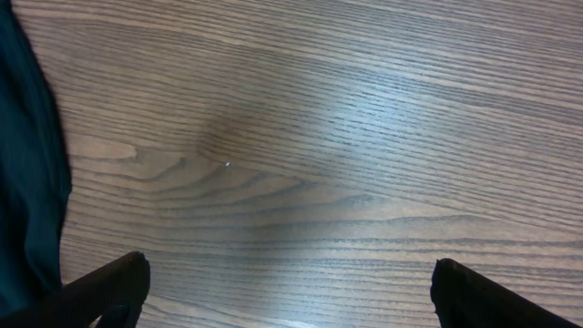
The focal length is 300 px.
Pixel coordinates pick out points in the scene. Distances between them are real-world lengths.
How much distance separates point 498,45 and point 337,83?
0.120 m

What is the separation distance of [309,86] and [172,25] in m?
0.110

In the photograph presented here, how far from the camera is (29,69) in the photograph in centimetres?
21.6

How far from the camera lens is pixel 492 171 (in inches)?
8.91

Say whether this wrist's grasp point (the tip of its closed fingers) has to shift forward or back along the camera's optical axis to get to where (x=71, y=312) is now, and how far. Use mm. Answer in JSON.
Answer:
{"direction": "back", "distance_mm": 32}

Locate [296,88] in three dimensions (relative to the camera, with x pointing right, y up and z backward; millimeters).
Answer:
(2, 57, -221)

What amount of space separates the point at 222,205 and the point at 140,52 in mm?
131

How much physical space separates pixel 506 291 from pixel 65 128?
0.286m

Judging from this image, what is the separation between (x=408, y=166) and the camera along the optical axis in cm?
22.7

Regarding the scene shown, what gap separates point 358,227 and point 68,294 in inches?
7.87

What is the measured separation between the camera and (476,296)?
0.240 ft

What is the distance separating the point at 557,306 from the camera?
241 millimetres

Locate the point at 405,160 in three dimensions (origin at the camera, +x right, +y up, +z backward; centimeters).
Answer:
(8.6, 0.3, -22.7)

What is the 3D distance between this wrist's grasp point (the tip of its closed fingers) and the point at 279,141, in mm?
142

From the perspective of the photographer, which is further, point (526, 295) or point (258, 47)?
point (526, 295)

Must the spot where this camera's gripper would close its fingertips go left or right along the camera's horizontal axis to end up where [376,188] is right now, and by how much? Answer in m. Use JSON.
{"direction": "right", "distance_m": 0.066}

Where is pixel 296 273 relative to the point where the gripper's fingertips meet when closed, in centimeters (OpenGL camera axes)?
(0.4, -5.5, -14.7)

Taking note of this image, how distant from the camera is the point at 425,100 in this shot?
0.220m

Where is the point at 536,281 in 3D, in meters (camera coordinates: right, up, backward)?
(0.198, -0.094, -0.238)

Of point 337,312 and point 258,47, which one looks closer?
point 258,47

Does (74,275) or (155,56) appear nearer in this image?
(155,56)

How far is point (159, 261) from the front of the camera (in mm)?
244

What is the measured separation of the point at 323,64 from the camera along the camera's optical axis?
218 millimetres

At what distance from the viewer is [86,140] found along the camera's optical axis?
23.1 centimetres

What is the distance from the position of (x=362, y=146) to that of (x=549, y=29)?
0.156m
